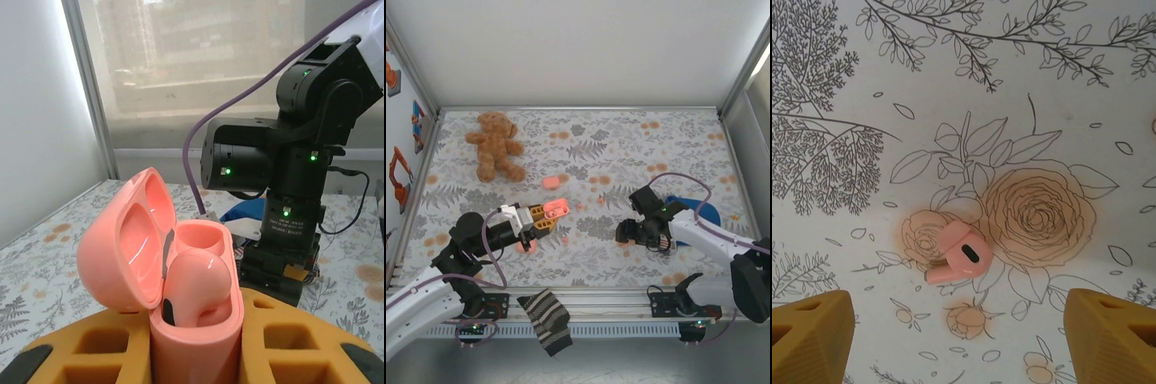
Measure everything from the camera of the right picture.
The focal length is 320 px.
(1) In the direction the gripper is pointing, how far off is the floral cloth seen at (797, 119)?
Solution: It's 6 cm.
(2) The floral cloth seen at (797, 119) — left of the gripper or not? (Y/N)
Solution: Y
